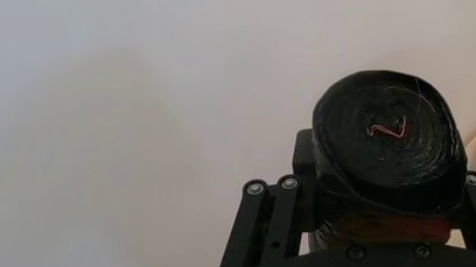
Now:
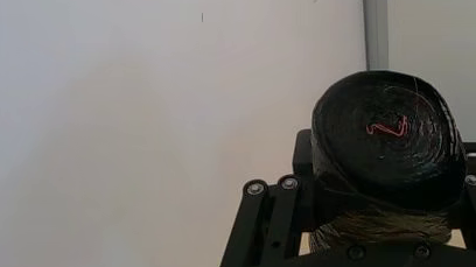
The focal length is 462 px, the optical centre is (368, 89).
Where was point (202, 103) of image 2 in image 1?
[455, 39]
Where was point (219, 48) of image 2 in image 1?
[468, 8]
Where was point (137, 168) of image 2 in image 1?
[426, 64]
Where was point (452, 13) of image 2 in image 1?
out of view
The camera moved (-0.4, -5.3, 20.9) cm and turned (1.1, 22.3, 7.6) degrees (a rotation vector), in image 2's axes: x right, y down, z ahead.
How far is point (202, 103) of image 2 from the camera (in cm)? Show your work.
Same point in image 1: (455, 39)
Lens distortion: small
Without the rotation = (455, 39) rotated by (-1.1, -22.3, -7.6) degrees = (267, 49)
Parallax in x = 267 - 202 = 65 px
Pixels from centre = 267 - 368 = -101 px
Depth = (focal length * move right - pixels from centre * move ahead) / parallax = (462 * (-0.4) - (-101) * 20.9) / 65 = (-184.8 - (-2110.9)) / 65 = 1926.1 / 65 = 29.6 cm
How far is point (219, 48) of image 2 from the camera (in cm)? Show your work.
Same point in image 1: (468, 8)
Lens distortion: small
Without the rotation = (468, 8) rotated by (-1.1, -22.3, -7.6) degrees = (275, 17)
Parallax in x = 275 - 219 = 56 px
Pixels from centre = 275 - 368 = -93 px
Depth = (focal length * move right - pixels from centre * move ahead) / parallax = (462 * (-0.4) - (-93) * 20.9) / 56 = (-184.8 - (-1943.7)) / 56 = 1758.9 / 56 = 31.4 cm
